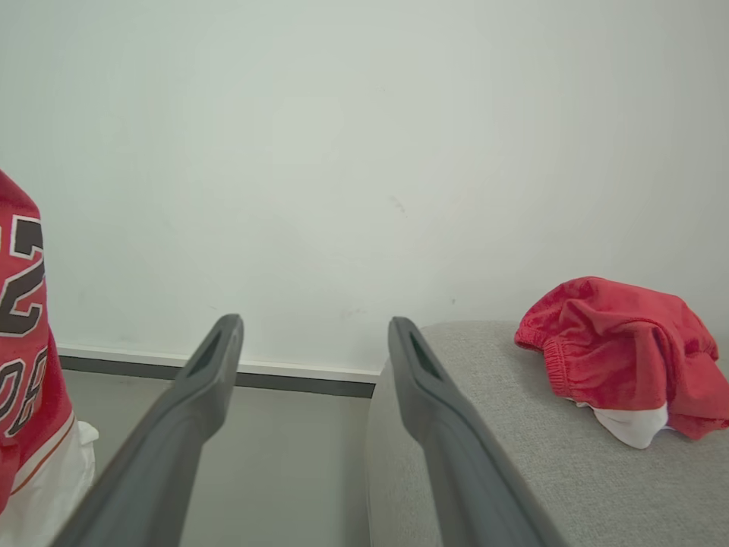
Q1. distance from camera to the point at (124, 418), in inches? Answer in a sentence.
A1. Its depth is about 26.7 inches.

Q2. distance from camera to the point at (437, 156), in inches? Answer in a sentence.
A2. Its depth is about 25.8 inches.

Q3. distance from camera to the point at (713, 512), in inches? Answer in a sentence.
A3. Its depth is about 9.6 inches.

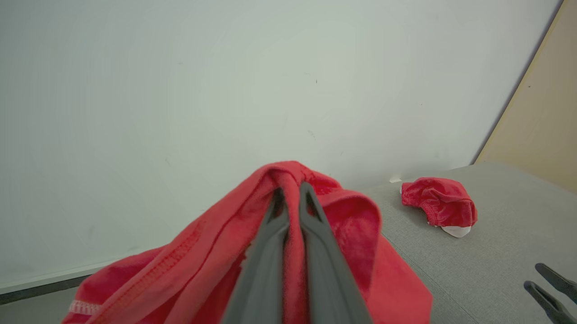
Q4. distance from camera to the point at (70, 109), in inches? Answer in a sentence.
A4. Its depth is about 16.8 inches.

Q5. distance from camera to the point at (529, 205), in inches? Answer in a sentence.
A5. Its depth is about 25.0 inches.

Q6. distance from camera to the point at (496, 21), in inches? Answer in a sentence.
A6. Its depth is about 34.3 inches.

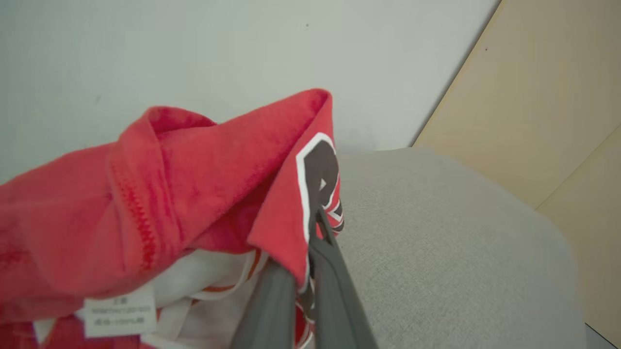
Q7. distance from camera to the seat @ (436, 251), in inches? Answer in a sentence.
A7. Its depth is about 11.4 inches.

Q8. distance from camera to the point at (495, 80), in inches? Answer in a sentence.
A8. Its depth is about 27.3 inches.

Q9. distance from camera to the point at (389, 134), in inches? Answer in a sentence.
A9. Its depth is about 34.7 inches.

